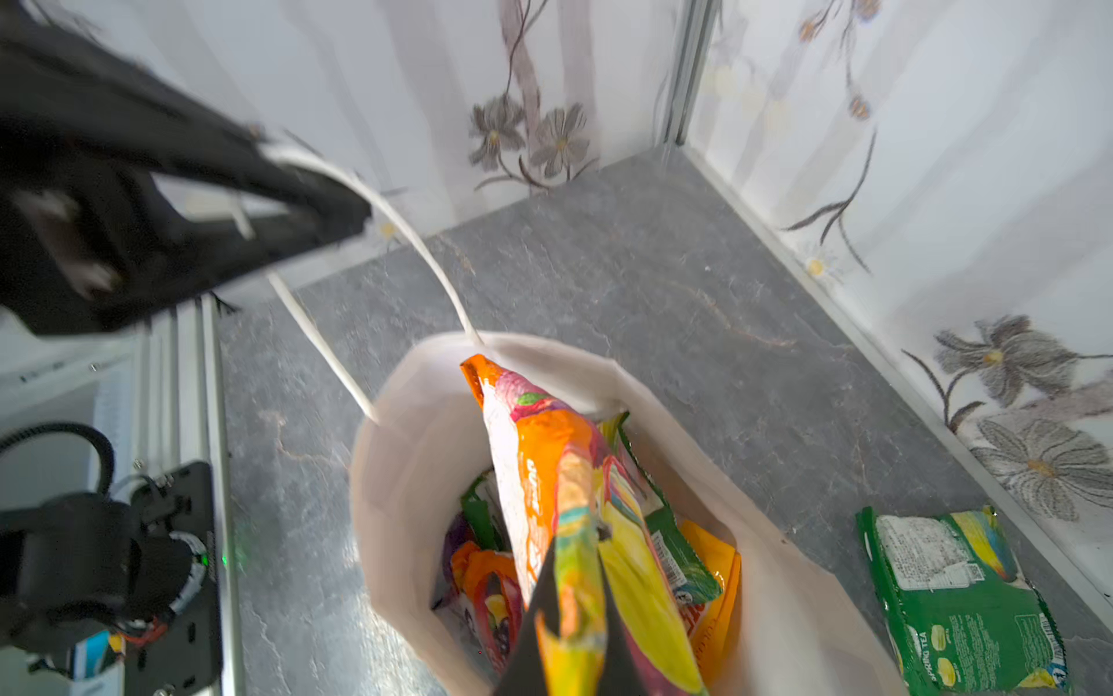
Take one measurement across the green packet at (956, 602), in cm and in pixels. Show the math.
True size: about 13.0 cm
Edge pixels: (887, 622), (1027, 583)
Size in pixels = sqrt((1027 - 887)^2 + (622 - 583)^2) = 145 px
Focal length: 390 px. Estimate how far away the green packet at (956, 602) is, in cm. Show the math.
Depth = focal length * true size / size in pixels = 390 * 13.0 / 145 = 35.0 cm
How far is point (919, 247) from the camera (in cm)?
41.5
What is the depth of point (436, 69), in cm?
45.1
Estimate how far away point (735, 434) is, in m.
0.432
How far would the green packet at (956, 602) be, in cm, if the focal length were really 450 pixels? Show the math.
Depth = focal length * true size / size in pixels = 450 * 13.0 / 145 = 40.3 cm
